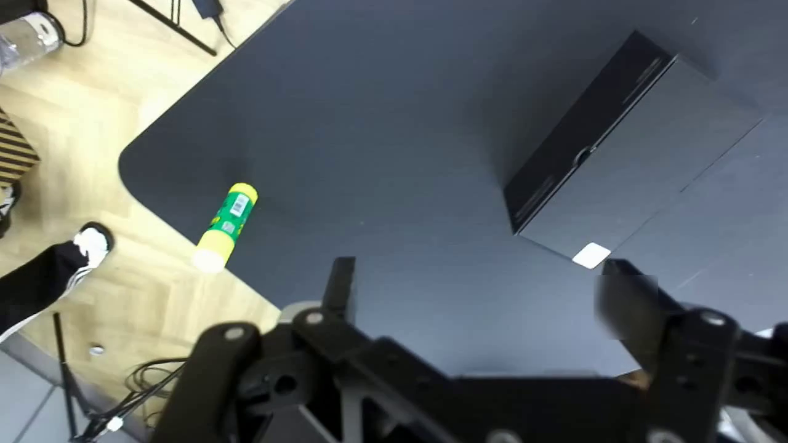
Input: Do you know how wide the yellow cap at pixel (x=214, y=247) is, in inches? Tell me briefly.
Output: Around 1.2 in across.
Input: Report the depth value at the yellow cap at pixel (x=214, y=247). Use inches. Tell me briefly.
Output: Roughly 16.7 in from the viewpoint.
